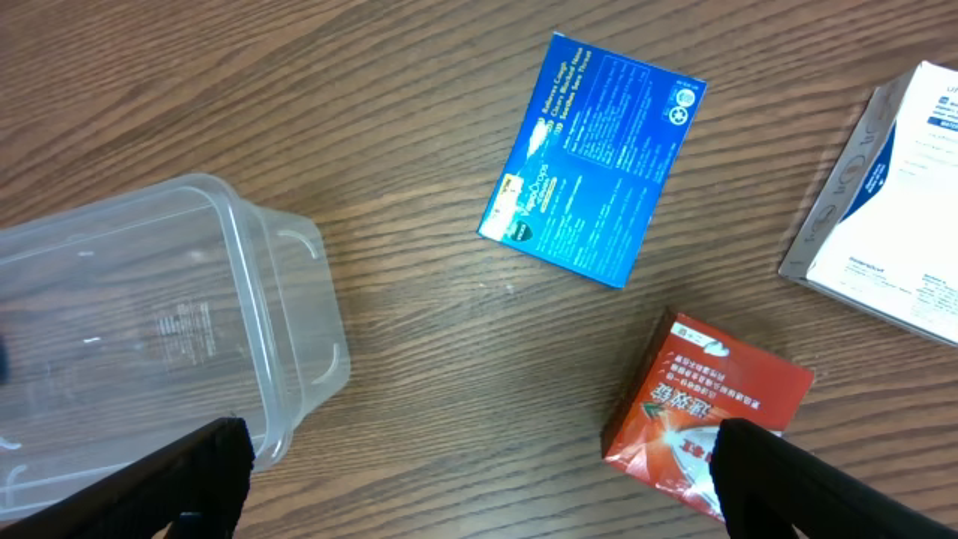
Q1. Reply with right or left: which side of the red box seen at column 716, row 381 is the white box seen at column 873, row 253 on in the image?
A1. Right

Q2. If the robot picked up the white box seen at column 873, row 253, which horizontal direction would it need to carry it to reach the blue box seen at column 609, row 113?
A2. Left

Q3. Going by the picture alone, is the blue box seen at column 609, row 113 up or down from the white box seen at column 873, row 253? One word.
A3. Up

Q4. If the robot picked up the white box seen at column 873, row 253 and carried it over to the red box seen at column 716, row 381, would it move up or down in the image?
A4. Down

